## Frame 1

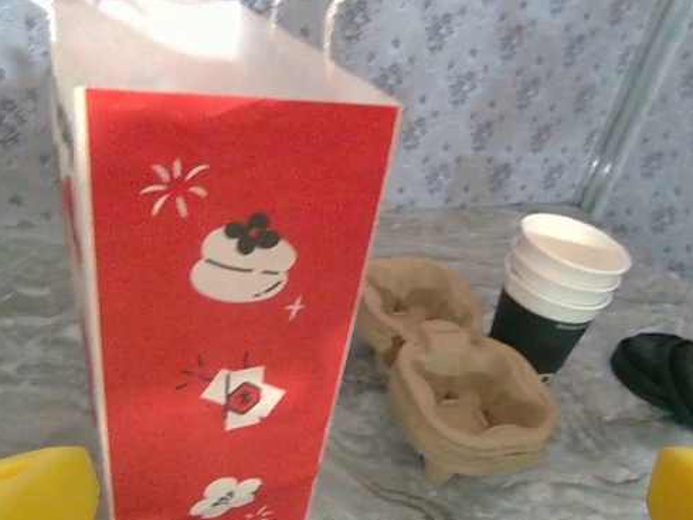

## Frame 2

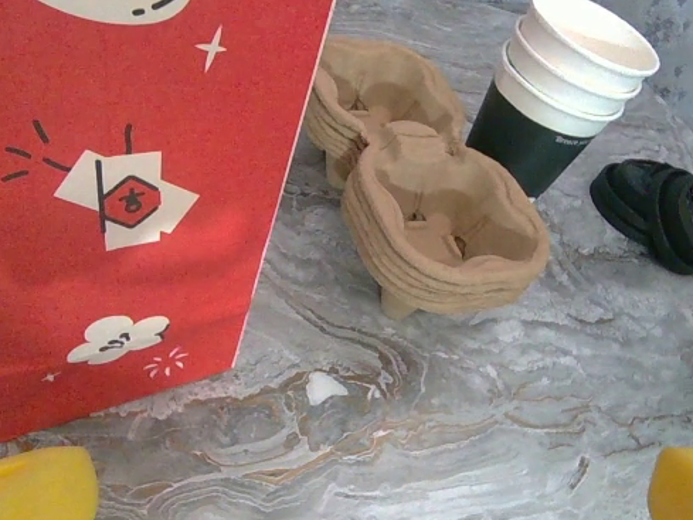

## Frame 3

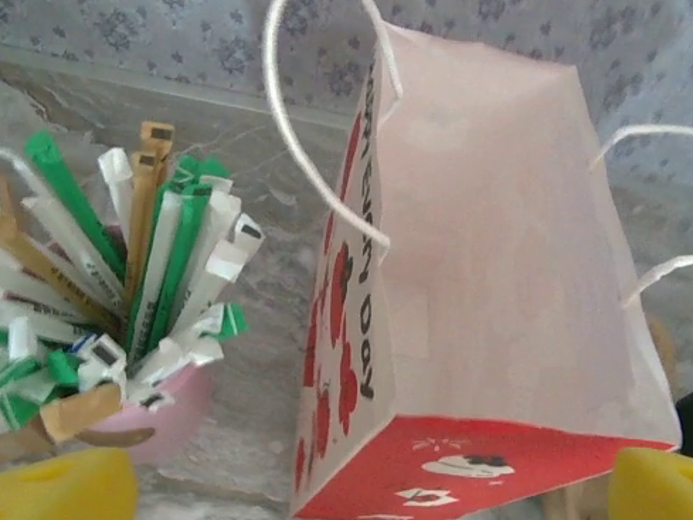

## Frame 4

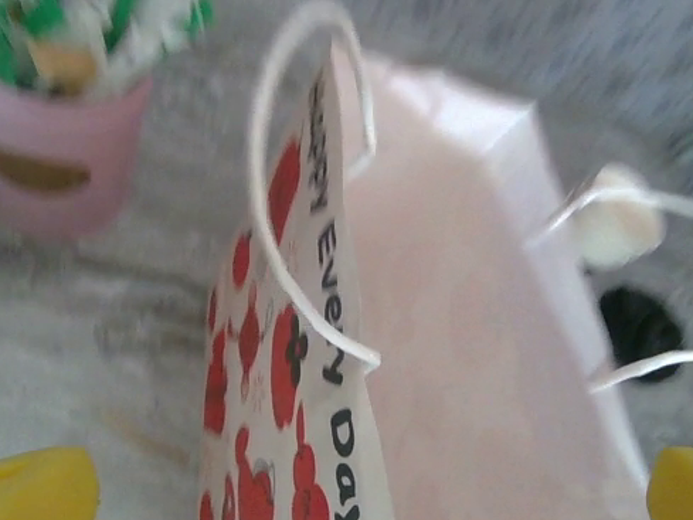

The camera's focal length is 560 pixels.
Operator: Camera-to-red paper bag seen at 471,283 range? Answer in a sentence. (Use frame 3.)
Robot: The distance from the camera to the red paper bag seen at 471,283 is 421mm.
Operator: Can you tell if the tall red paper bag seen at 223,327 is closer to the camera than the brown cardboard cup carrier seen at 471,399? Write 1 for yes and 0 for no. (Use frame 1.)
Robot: 1
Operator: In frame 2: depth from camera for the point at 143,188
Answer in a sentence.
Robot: The z-distance from the camera to the point at 143,188 is 162mm.
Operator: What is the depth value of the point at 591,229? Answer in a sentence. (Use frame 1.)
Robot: Looking through the camera, the point at 591,229 is about 461mm away.
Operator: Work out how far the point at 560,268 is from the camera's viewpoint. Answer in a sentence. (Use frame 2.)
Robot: Relative to the camera, the point at 560,268 sits at a depth of 405mm.
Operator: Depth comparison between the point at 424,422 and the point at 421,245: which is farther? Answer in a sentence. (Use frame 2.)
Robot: When the point at 424,422 and the point at 421,245 are compared by camera distance, the farther is the point at 421,245.
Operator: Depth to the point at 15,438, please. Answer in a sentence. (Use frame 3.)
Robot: The point at 15,438 appears at a camera distance of 352mm.
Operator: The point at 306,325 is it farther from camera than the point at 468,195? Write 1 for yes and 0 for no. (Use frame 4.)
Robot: 0
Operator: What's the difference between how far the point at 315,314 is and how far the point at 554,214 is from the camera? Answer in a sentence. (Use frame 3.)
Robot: The distance from the camera to the point at 315,314 exceeds that to the point at 554,214 by 138mm.
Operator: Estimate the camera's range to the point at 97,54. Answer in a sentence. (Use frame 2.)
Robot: The distance from the camera to the point at 97,54 comes out to 127mm.
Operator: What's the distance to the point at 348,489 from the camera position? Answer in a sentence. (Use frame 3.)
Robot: From where the picture was taken, the point at 348,489 is about 291mm away.
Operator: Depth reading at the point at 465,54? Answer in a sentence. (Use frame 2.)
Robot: Looking through the camera, the point at 465,54 is about 590mm away.
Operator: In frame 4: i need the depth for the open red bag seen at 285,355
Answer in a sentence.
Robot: The distance from the camera to the open red bag seen at 285,355 comes out to 248mm.
